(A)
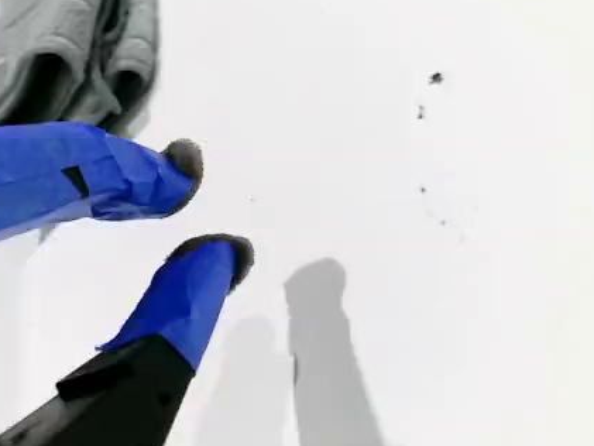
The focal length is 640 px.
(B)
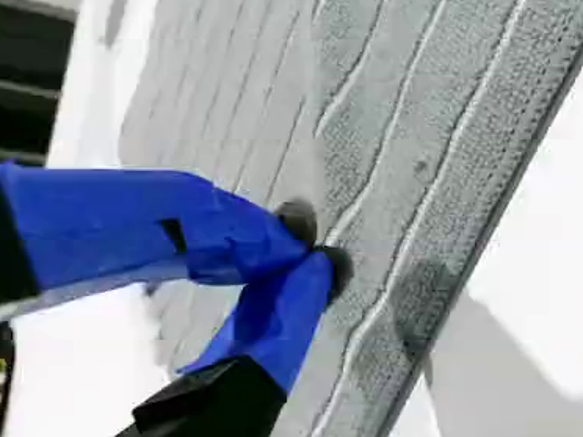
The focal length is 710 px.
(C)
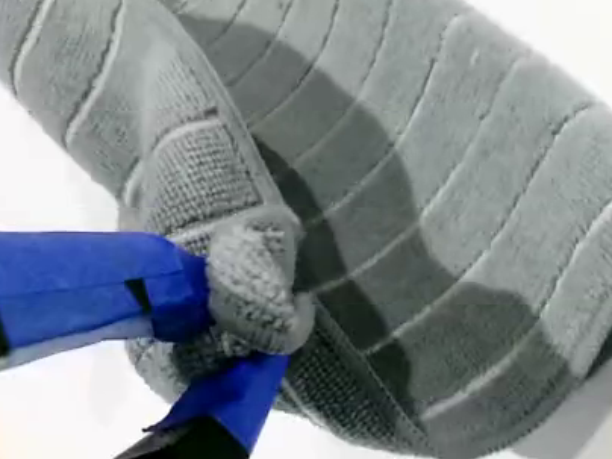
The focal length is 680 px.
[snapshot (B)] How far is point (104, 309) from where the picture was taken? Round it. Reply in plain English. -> That's 43 cm.
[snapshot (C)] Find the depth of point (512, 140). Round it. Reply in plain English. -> Roughly 19 cm from the viewpoint.
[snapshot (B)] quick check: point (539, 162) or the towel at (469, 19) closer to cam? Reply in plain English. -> Closer: point (539, 162)
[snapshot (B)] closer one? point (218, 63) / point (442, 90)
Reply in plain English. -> The closer one is point (442, 90).
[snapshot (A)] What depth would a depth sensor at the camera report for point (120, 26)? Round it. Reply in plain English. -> I'd say 28 cm.
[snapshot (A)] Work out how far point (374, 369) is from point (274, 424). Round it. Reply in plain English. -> Best guess: 3 cm.
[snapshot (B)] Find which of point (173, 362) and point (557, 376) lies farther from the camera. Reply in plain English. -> It would be point (173, 362).
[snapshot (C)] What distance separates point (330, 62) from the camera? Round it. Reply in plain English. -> Somewhere near 24 cm.
